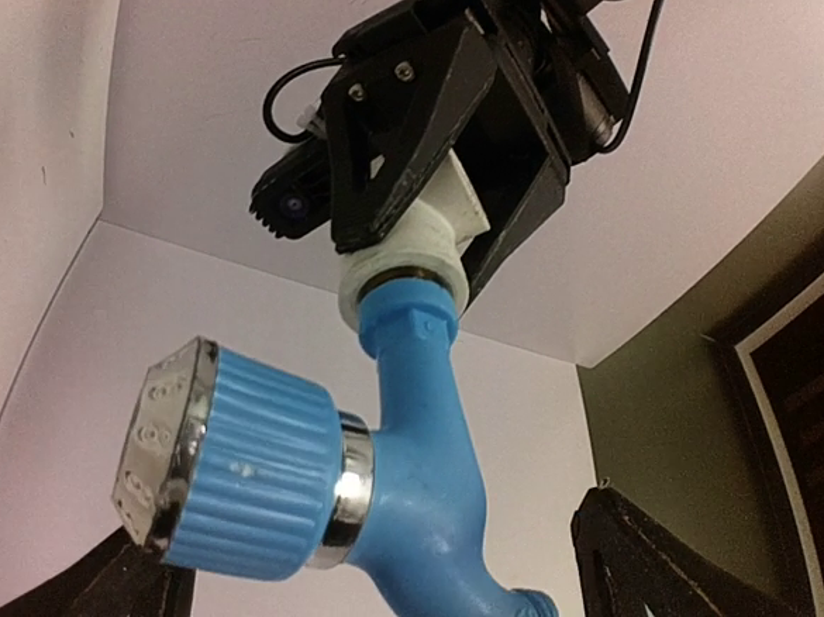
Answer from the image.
[INFO] the ribbed blue knob at (x=250, y=471) left/right from fingers (centimeters; positive means right): -2
[INFO] wrist frame vert delta from the gripper's centerline to the ribbed blue knob at (x=250, y=471) (centimeters; positive means up): 4
